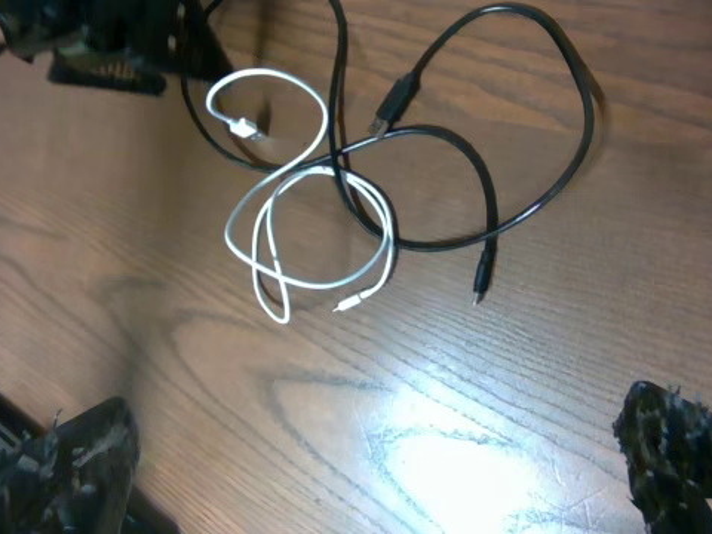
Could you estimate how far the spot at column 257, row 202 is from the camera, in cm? 36.8 cm.
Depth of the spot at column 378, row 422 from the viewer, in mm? I'd estimate 319 mm.
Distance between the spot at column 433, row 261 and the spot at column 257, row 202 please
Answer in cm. About 14.8 cm.
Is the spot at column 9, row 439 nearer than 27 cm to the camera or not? No
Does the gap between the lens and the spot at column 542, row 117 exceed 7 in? Yes
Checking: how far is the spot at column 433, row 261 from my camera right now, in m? The camera is 0.302 m from the spot at column 433, row 261.
